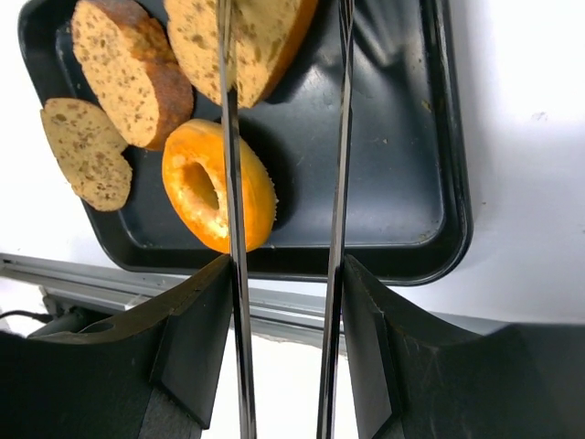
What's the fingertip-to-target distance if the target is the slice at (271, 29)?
126 mm
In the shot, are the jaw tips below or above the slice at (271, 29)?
below
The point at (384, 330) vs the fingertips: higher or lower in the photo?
lower
